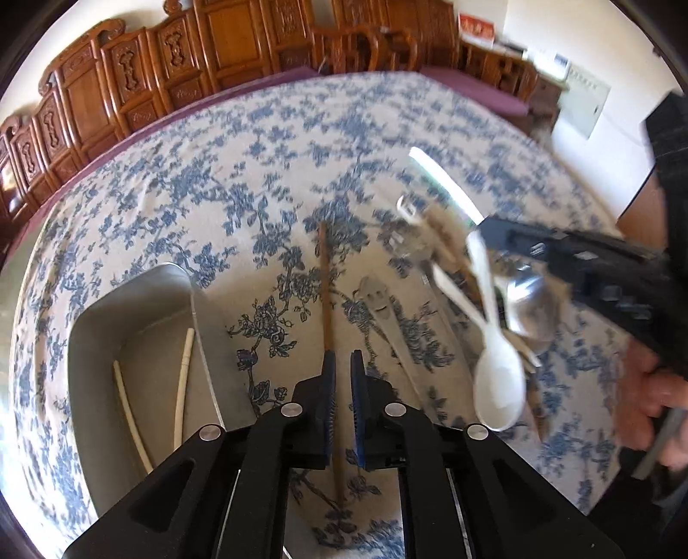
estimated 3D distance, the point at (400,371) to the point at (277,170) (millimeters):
234
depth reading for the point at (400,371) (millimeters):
159
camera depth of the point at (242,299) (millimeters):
185
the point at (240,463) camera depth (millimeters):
65
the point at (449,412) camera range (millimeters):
145
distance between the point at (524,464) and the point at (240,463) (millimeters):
83
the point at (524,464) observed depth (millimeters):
48
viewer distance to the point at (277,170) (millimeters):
260
